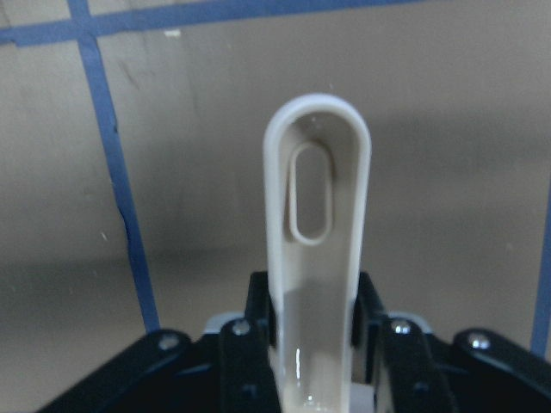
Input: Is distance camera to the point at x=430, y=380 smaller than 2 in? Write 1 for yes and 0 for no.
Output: 0
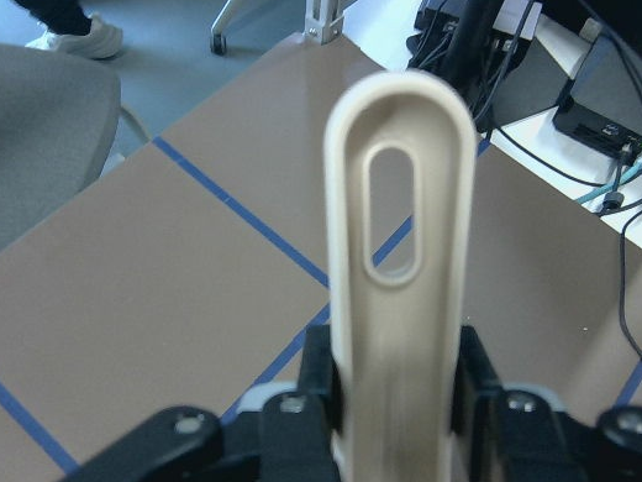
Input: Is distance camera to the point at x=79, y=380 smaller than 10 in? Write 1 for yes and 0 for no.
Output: 0
